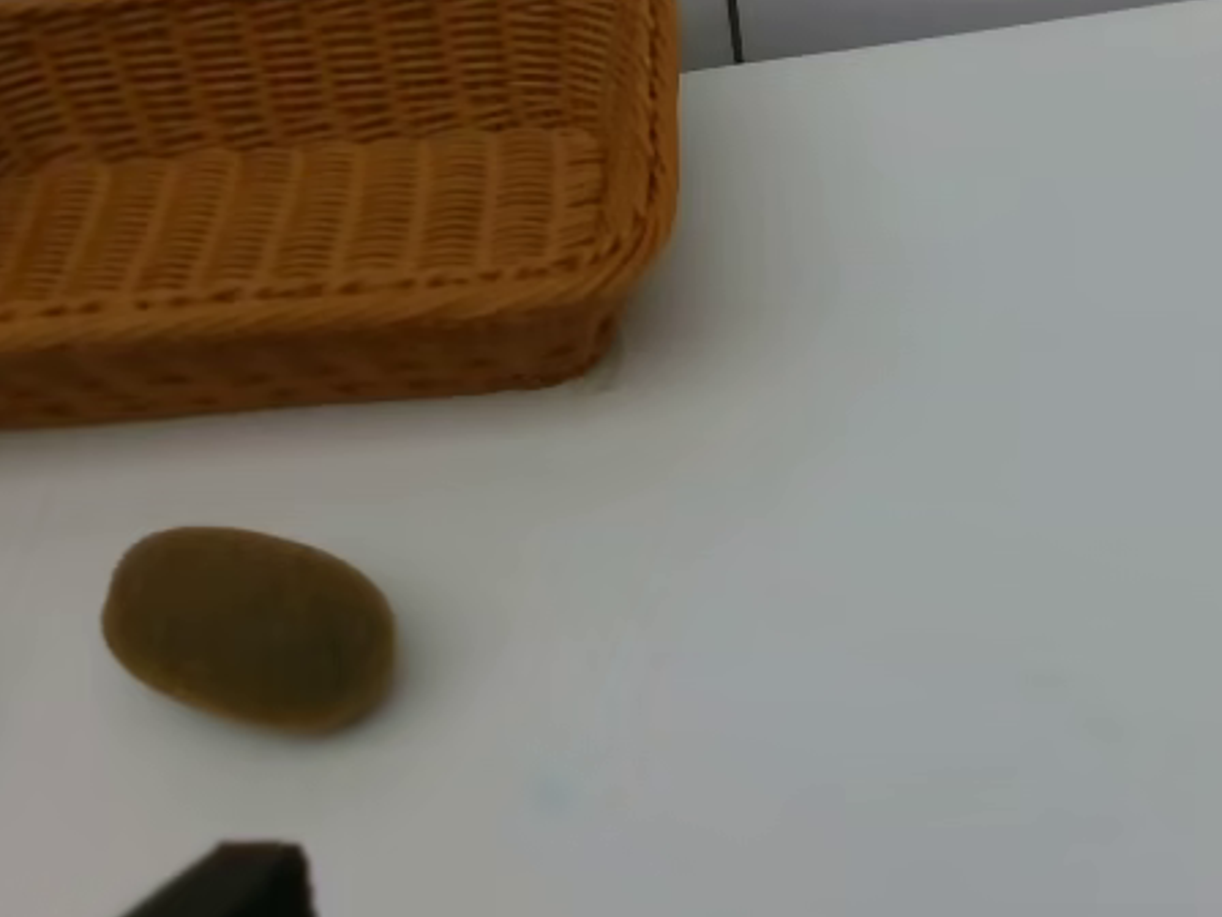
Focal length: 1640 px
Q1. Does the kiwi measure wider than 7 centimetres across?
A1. No

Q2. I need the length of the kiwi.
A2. 7.5 centimetres

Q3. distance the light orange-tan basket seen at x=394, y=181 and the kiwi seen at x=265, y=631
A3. 25.1 centimetres

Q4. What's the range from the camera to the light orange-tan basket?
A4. 62.7 centimetres

